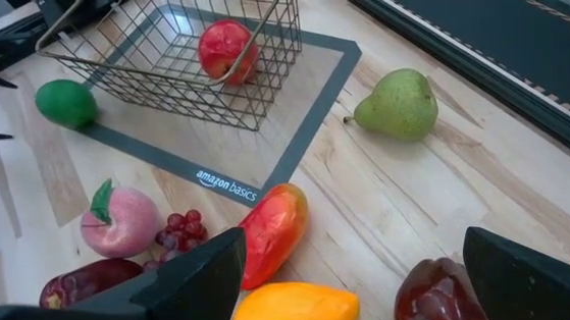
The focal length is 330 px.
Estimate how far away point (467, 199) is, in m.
0.363
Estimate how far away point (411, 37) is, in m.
0.479
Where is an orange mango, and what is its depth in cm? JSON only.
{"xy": [296, 316], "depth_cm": 28.4}
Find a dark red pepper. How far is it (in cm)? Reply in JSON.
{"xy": [69, 288], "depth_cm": 29.4}
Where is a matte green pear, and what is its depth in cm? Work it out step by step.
Pixel: (396, 112)
Edge pixels: (373, 88), (425, 136)
Apparent size = sqrt((425 - 373)**2 + (136 - 88)**2) = 71 px
Physical size ~ 7.8 cm
Depth = focal length * physical size / apparent size = 330 * 7.8 / 71 = 36.3 cm
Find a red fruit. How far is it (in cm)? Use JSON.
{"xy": [225, 37], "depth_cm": 41.9}
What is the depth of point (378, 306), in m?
0.326
